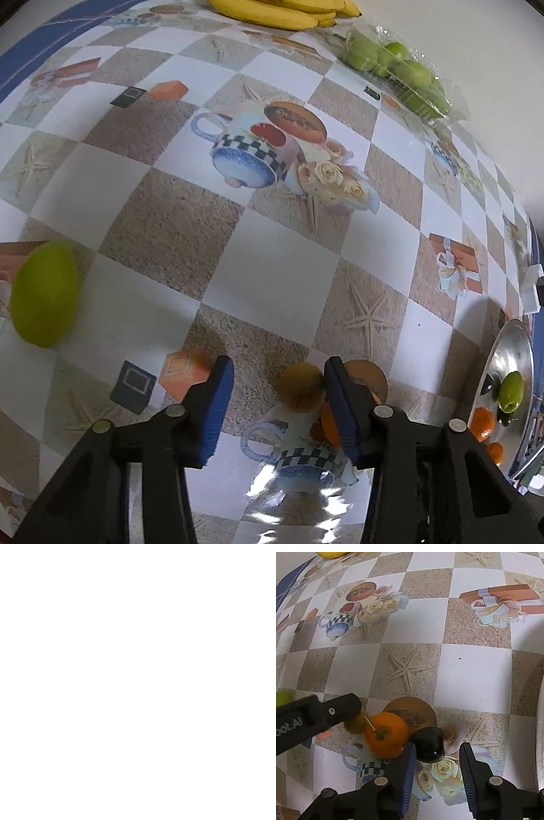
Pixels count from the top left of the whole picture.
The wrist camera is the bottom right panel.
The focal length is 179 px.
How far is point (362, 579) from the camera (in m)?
0.216
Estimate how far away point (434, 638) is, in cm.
17.0
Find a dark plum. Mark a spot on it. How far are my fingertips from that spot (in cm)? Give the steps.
Where the fingertips would meet: pixel (437, 751), depth ~ 12.9 cm
Dark plum: pixel (429, 744), depth ~ 12.8 cm
Ahead = object depth - fingertip depth = 12.8 - 12.9 = -0.1 cm
Right of the fingertips ~ -0.6 cm
Down from the fingertips ~ -0.6 cm
Total distance = sqrt(ahead**2 + right**2 + down**2) = sqrt((-0.1)**2 + (-0.6)**2 + (-0.6)**2) = 0.9 cm
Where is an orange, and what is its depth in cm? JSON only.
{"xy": [387, 734], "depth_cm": 12.6}
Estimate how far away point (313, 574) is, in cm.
27.6
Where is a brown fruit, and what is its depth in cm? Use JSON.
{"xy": [355, 724], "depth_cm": 14.3}
